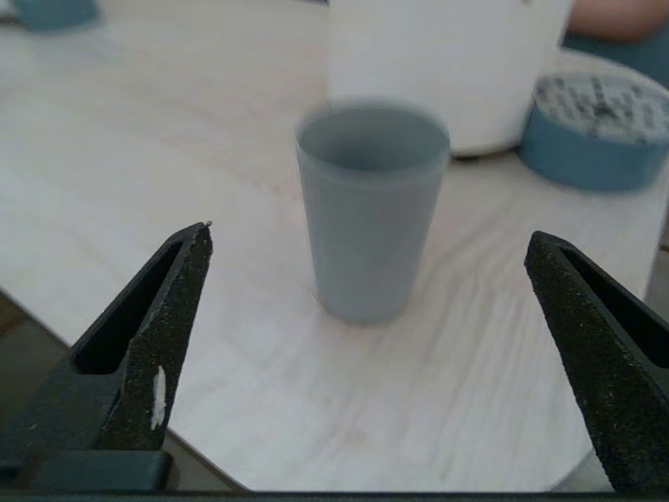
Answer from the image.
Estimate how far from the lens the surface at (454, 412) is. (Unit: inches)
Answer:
9.5 in
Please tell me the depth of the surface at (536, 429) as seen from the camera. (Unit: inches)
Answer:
9.2 in
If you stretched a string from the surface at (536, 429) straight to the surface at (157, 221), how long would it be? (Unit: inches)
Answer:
11.9 in
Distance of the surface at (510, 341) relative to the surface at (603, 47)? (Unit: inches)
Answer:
46.1 in
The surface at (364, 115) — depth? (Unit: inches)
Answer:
10.1 in
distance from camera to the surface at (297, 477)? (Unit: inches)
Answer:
8.5 in
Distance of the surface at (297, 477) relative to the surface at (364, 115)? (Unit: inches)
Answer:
7.5 in
